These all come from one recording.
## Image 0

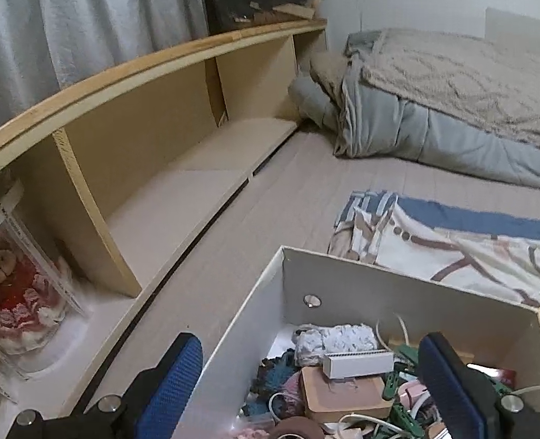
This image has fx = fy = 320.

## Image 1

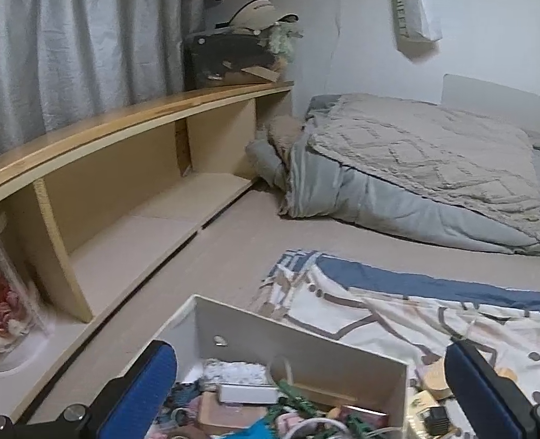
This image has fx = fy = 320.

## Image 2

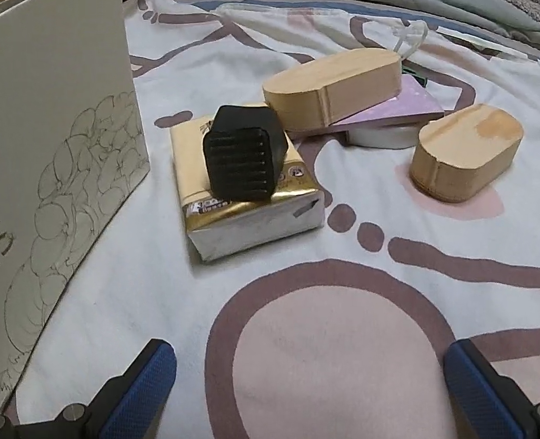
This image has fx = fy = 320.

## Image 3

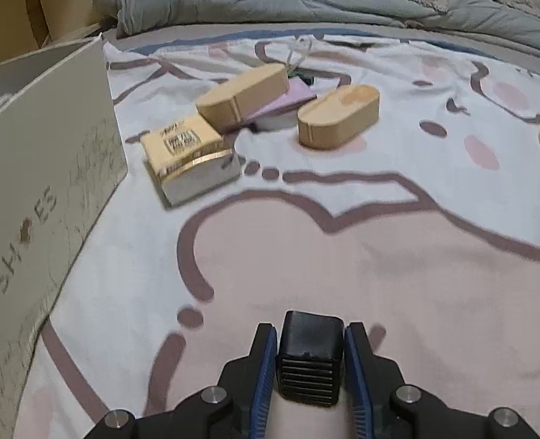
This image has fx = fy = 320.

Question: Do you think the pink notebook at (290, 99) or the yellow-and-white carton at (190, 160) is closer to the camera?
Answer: Should be the yellow-and-white carton.

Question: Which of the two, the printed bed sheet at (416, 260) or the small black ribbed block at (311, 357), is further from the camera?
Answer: It would be the printed bed sheet.

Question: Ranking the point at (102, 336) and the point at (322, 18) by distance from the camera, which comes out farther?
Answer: That's the point at (322, 18).

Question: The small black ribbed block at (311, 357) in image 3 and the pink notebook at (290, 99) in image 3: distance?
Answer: 219 mm

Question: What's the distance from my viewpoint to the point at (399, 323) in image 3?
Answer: Somewhere near 135 mm.

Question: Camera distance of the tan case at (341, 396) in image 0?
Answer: That's 237 mm.

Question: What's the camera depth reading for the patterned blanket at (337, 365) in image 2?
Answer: It's 96 mm away.

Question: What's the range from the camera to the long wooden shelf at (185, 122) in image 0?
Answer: Around 834 mm.

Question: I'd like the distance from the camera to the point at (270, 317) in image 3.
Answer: It's about 146 mm away.

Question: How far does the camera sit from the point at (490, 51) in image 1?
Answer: 837 mm from the camera.

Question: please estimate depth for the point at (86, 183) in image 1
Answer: Its depth is about 694 mm.

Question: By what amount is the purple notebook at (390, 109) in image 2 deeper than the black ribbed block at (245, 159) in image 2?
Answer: 54 mm.

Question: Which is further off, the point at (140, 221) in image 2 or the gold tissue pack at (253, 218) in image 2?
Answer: That would be the point at (140, 221) in image 2.

